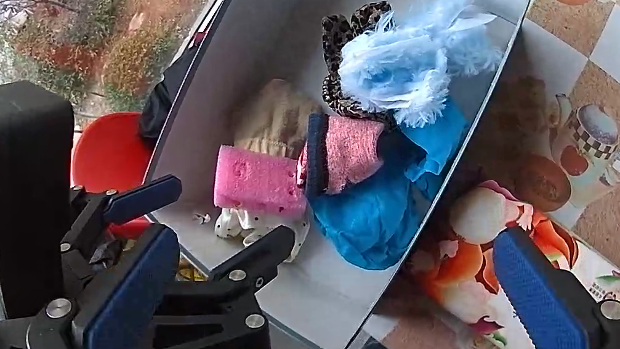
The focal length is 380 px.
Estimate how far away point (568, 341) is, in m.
0.06
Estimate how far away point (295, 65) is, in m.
0.36
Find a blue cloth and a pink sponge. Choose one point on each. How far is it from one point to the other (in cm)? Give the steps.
Blue cloth: at (372, 221), depth ≈ 26.4 cm
Pink sponge: at (256, 182), depth ≈ 27.7 cm
Offset in the image plane ≈ 8.9 cm
Depth offset = 27.7 - 26.4 = 1.3 cm
Total distance = √(offset in the image plane² + depth offset²) = √(8.9² + 1.3²) = 9.0 cm
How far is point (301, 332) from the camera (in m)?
0.23
